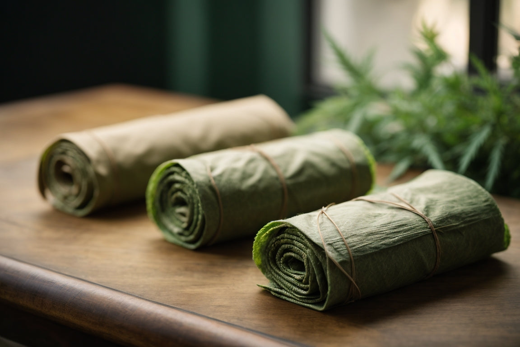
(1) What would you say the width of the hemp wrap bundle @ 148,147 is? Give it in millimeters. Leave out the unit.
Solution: 50
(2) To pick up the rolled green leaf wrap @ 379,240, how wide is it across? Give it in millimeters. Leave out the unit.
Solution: 47
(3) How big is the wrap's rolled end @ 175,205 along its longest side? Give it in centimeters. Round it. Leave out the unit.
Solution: 5
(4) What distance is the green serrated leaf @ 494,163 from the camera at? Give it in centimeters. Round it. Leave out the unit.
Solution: 61
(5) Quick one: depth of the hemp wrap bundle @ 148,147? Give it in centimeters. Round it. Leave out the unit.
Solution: 61
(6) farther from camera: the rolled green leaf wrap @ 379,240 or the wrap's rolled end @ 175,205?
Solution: wrap's rolled end
